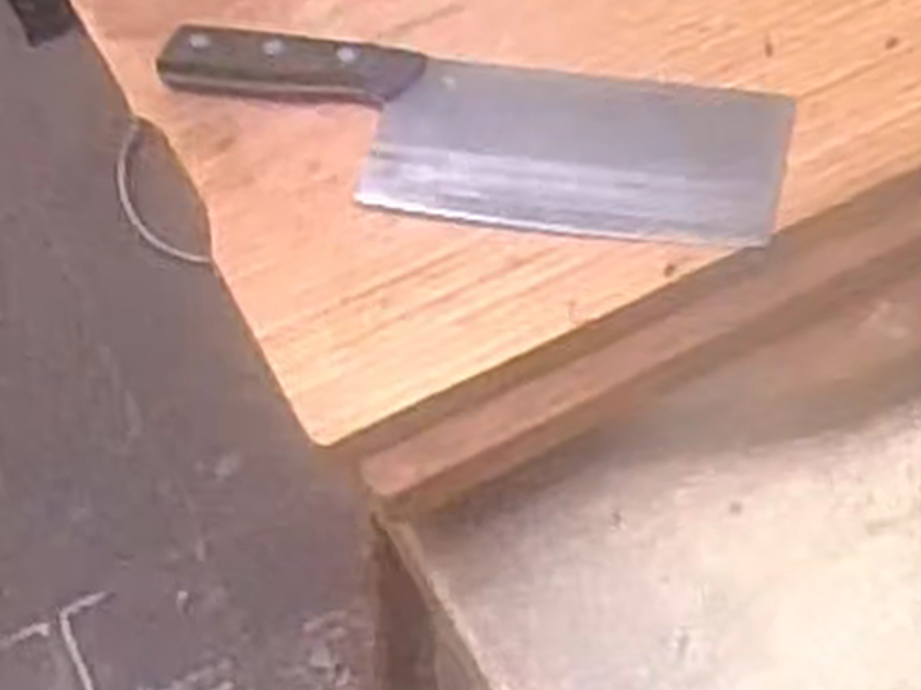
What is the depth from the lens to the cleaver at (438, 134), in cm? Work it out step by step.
Edge pixels: (157, 74), (787, 150)
Physical size parallel to the image plane ≈ 30.2 cm
Size in pixels = √((787 − 157)² + (150 − 74)²) = 635 px
Focal length ≈ 1500 px
Distance from the camera = focal length × physical size / size in pixels = 1500 × 30.2 / 635 = 71.3 cm
